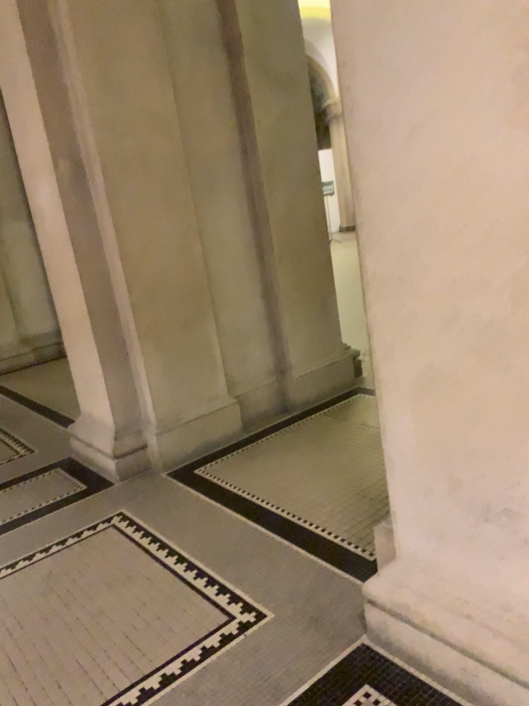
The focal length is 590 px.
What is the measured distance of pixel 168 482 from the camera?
10.9 ft

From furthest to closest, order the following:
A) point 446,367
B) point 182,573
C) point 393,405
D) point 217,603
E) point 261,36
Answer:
1. point 261,36
2. point 182,573
3. point 217,603
4. point 393,405
5. point 446,367

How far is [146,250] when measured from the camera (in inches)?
130

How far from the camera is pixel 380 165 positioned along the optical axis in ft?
4.90

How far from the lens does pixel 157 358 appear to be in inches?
134

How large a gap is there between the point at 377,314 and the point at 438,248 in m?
0.28

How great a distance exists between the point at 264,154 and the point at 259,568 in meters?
2.58

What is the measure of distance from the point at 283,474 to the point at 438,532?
1540mm

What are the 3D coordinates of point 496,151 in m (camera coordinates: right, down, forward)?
(0.49, -0.41, 1.25)

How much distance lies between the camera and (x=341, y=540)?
2438 millimetres

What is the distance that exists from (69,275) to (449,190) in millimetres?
2588

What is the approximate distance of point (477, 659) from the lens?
159 centimetres

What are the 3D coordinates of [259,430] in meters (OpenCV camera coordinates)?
(-0.03, 0.56, 3.87)

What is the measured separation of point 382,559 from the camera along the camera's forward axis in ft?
6.83

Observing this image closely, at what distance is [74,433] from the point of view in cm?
370

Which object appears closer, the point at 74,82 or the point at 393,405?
the point at 393,405

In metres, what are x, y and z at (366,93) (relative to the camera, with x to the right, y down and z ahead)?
(0.26, -0.63, 1.47)

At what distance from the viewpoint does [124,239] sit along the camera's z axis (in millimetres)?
3256

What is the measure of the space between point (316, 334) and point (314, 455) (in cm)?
113

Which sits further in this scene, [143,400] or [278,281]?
[278,281]

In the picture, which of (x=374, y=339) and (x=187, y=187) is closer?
(x=374, y=339)

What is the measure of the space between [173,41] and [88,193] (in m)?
1.05

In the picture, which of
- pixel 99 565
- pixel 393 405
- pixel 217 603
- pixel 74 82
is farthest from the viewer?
pixel 74 82
